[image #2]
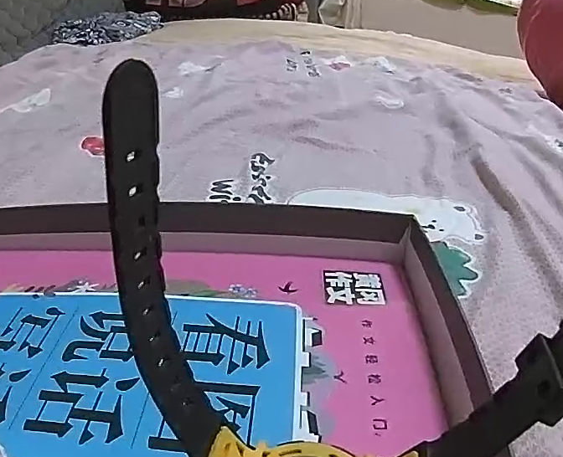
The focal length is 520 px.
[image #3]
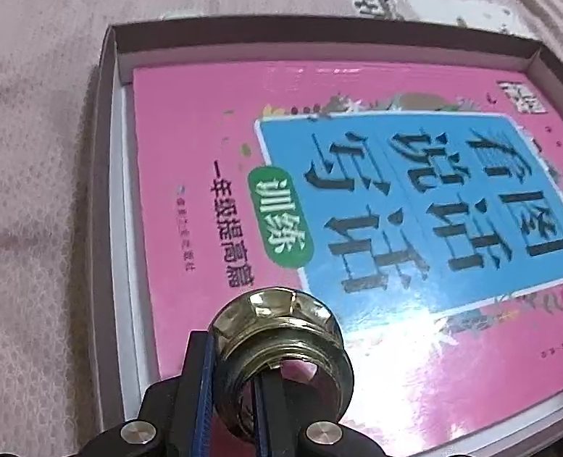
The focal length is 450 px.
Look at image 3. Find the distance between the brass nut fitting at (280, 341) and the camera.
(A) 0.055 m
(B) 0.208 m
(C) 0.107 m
C
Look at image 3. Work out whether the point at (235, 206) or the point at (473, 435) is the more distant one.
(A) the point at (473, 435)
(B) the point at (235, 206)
B
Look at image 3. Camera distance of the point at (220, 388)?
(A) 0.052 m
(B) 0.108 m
B
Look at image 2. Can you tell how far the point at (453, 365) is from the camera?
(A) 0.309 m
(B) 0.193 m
B
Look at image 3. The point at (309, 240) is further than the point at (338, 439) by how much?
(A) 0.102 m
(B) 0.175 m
A
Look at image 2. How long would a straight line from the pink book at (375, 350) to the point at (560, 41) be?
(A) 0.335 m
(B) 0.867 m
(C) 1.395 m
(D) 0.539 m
B
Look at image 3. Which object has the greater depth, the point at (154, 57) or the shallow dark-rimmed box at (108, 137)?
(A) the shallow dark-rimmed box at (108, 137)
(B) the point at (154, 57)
B
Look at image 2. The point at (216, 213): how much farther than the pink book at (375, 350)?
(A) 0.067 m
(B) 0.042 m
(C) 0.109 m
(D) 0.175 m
A
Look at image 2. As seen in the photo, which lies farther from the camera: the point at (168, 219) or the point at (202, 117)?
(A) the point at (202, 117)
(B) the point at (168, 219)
A
